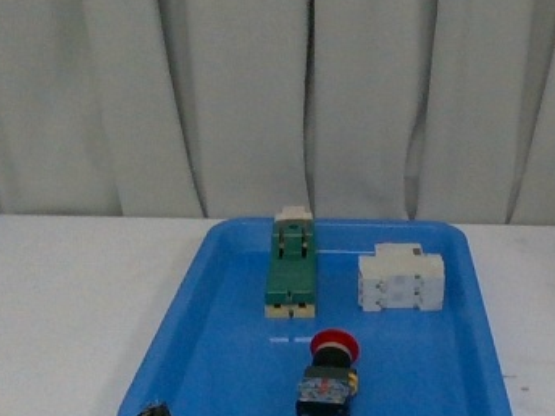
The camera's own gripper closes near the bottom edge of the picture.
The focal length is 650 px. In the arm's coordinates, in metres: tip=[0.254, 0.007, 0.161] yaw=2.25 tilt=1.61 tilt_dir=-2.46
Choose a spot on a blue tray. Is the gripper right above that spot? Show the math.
Blue tray: at (225, 365)
Going straight down, the gripper lands: below the image
Error right in the image ≈ -0.118 m
Error up in the image ≈ 0.351 m
Image right, in the arm's axes = (cos(yaw), sin(yaw)) = (cos(2.25), sin(2.25)) = (-0.628, 0.778)
Image up, in the arm's axes = (-sin(yaw), cos(yaw)) = (-0.778, -0.628)
Move = error right × image right + error up × image up = -0.118 × (-0.628, 0.778) + 0.351 × (-0.778, -0.628) = (-0.199, -0.312) m
Goal = tip + move = (0.254, 0.007) + (-0.199, -0.312) = (0.055, -0.305) m
Length of the move = √((-0.199)² + (-0.312)²) = 0.370 m
Lined up (within 0.02 m)? 0.370 ≥ 0.02, so no
